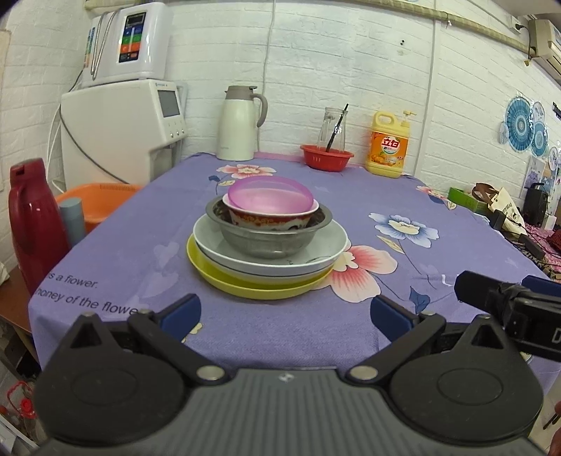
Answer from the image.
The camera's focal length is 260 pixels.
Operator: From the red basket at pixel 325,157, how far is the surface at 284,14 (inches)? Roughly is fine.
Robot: roughly 23 in
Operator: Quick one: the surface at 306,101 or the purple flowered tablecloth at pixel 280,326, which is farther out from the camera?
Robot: the surface at 306,101
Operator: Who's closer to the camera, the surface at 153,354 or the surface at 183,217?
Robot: the surface at 153,354
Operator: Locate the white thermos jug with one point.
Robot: 238,122
